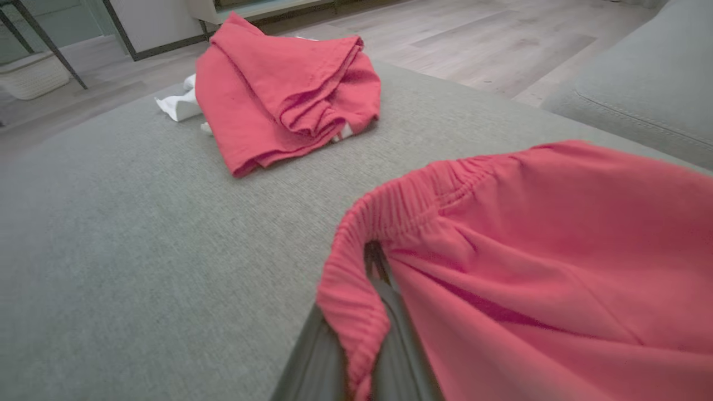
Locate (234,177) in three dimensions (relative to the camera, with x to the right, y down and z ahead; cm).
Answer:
(-9.0, -3.3, 20.2)

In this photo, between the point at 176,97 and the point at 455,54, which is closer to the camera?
the point at 176,97

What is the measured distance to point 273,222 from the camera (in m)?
0.169

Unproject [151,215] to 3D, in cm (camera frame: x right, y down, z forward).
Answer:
(-14.3, -0.5, 18.7)

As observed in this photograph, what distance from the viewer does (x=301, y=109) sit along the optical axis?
20.9cm

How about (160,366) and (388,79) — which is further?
(388,79)

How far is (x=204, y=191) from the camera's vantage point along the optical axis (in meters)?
0.196

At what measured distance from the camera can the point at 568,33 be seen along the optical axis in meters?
1.609

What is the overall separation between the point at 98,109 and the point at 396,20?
186.4 centimetres

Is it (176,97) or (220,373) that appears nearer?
(220,373)

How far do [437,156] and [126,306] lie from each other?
213mm

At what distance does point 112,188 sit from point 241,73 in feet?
0.476

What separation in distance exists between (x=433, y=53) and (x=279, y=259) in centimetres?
163.4

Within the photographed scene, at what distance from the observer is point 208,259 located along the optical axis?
15.7 centimetres

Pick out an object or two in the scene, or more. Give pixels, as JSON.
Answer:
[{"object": "gathered waistband", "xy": [356, 312]}]

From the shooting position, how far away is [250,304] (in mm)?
136

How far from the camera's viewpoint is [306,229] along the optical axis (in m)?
0.163

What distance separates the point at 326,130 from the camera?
21.5 cm
